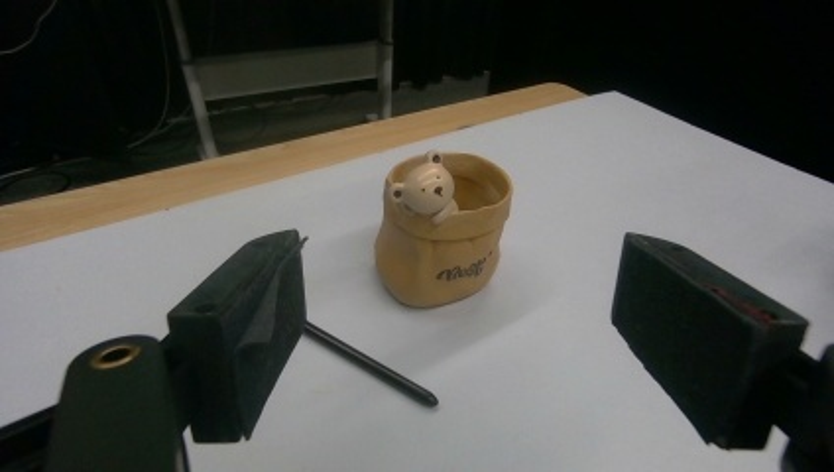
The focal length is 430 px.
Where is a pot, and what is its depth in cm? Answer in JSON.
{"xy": [445, 236], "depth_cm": 24.2}
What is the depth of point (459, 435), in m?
0.218
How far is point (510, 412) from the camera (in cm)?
23.0
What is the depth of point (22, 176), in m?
1.443
